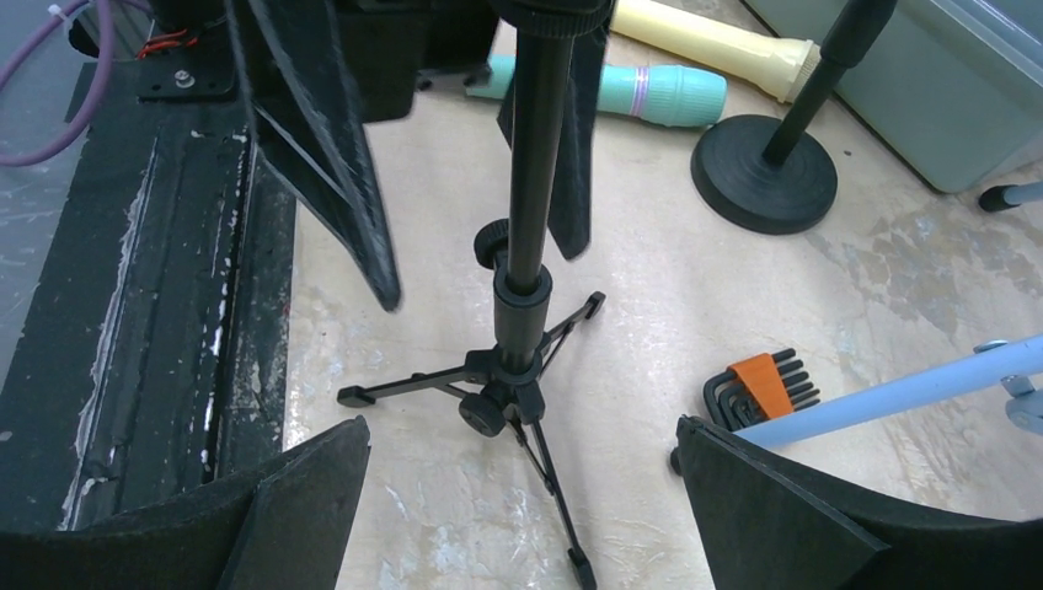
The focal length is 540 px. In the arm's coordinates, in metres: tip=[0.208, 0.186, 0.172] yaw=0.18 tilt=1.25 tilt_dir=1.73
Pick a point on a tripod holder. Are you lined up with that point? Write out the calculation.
Tripod holder: pixel (504, 368)
Where the gripper would land if it went straight down: (505, 517)
Error right in the picture ≈ -0.005 m
Error up in the picture ≈ 0.042 m
Picture right, in the arm's axes = (cos(yaw), sin(yaw)) = (cos(0.18), sin(0.18)) = (0.984, 0.179)
Picture up, in the arm's axes = (-sin(yaw), cos(yaw)) = (-0.179, 0.984)
Move = error right × picture right + error up × picture up = -0.005 × (0.984, 0.179) + 0.042 × (-0.179, 0.984) = (-0.012, 0.040) m
New position = tip + move = (0.208, 0.186) + (-0.012, 0.040) = (0.196, 0.226) m
Length of the move = √((-0.012)² + 0.040²) = 0.042 m
Lined up (within 0.02 m)? 0.042 ≥ 0.02, so no
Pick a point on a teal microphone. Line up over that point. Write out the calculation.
Teal microphone: pixel (672, 95)
Where the gripper would land if it went straight down: (505, 517)
Error right in the picture ≈ 0.119 m
Error up in the picture ≈ 0.293 m
Picture right, in the arm's axes = (cos(yaw), sin(yaw)) = (cos(0.18), sin(0.18)) = (0.984, 0.179)
Picture up, in the arm's axes = (-sin(yaw), cos(yaw)) = (-0.179, 0.984)
Move = error right × picture right + error up × picture up = 0.119 × (0.984, 0.179) + 0.293 × (-0.179, 0.984) = (0.065, 0.310) m
New position = tip + move = (0.208, 0.186) + (0.065, 0.310) = (0.273, 0.496) m
Length of the move = √(0.065² + 0.310²) = 0.317 m
Lined up already (within 0.02 m)? 0.317 ≥ 0.02, so no
